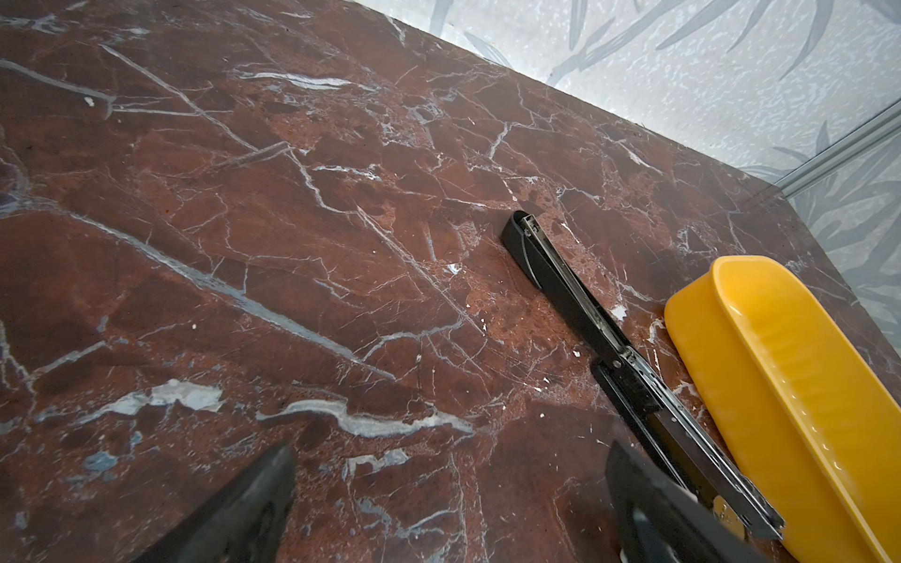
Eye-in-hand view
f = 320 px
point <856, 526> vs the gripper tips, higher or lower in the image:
Lower.
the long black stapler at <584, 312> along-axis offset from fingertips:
16 centimeters.
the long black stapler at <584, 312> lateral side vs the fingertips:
Right.
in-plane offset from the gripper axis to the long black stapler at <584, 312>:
Right 11 centimeters; down 5 centimeters.
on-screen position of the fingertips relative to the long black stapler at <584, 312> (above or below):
Below.
